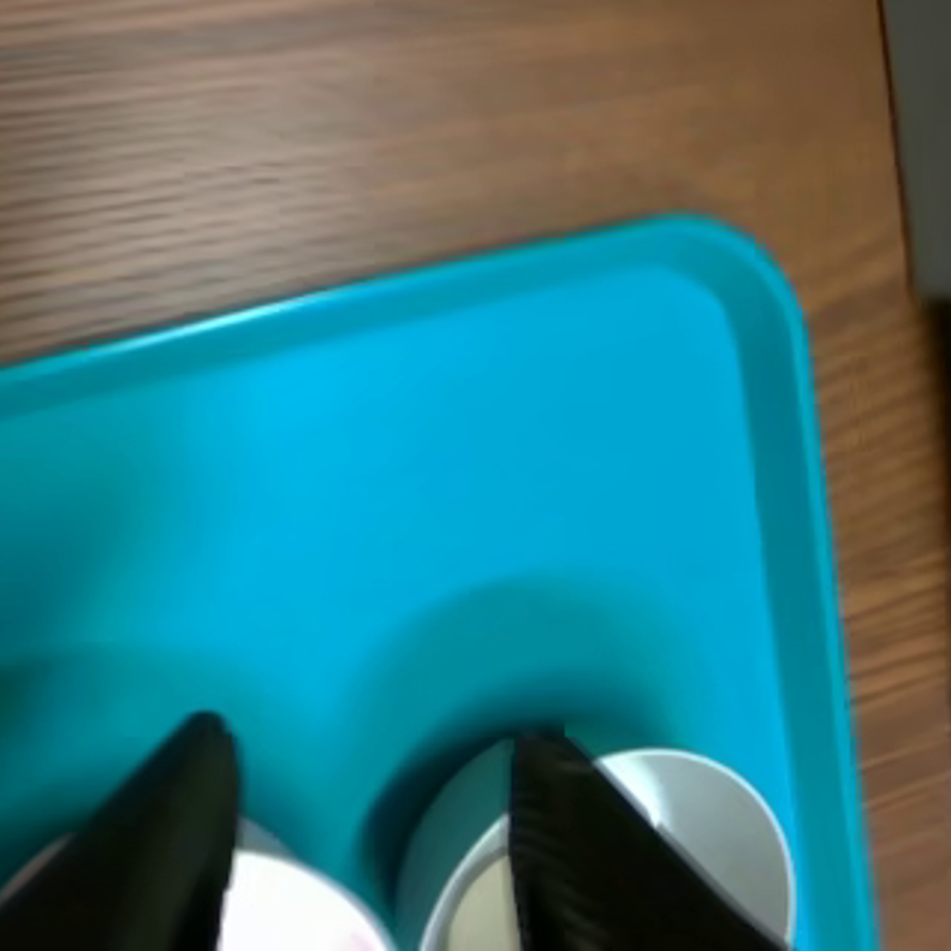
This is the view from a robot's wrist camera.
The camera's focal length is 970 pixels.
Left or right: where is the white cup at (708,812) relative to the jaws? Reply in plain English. In this image, the white cup at (708,812) sits on the gripper's right.
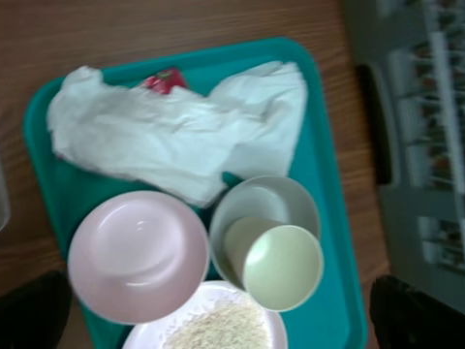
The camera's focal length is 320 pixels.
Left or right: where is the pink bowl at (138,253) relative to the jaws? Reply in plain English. In this image, the pink bowl at (138,253) sits on the gripper's left.
